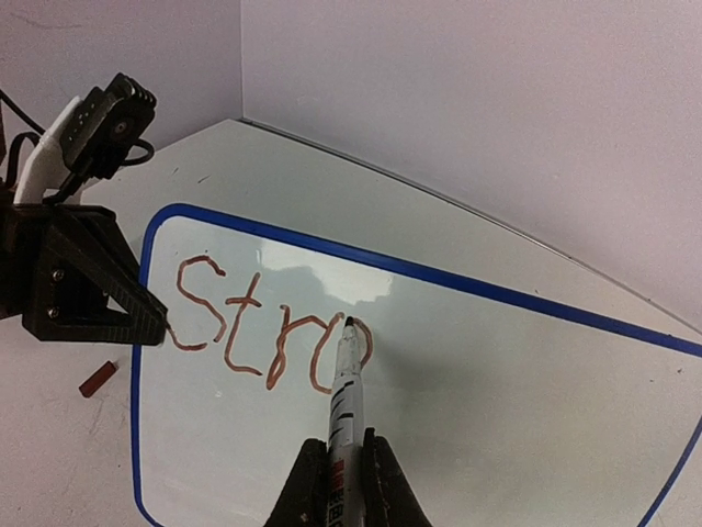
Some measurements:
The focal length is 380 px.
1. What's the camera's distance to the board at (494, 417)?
Approx. 5.5 in
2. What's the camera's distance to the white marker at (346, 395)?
Approx. 4.1 in
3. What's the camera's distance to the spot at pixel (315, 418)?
Approx. 6.0 in
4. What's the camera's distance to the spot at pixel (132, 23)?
Approx. 17.8 in
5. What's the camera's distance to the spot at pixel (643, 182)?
Approx. 15.3 in
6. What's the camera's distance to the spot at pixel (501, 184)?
Approx. 20.9 in
